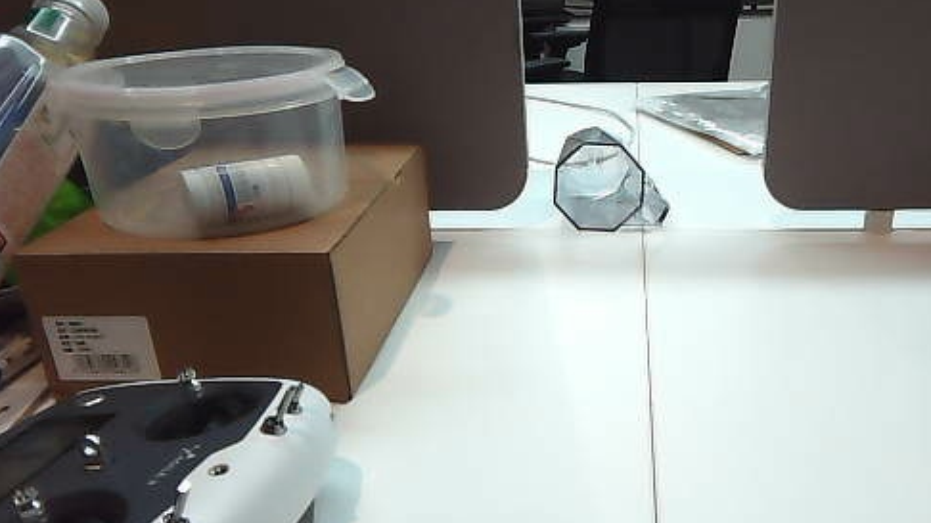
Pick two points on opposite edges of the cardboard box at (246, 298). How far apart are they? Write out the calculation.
True size ≈ 26.9 cm
Endpoints: (43, 349), (430, 253)
Size in pixels = √((430 − 43)² + (349 − 253)²) = 399 px
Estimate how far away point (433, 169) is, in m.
0.699
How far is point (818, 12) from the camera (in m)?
0.655
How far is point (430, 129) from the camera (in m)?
0.684
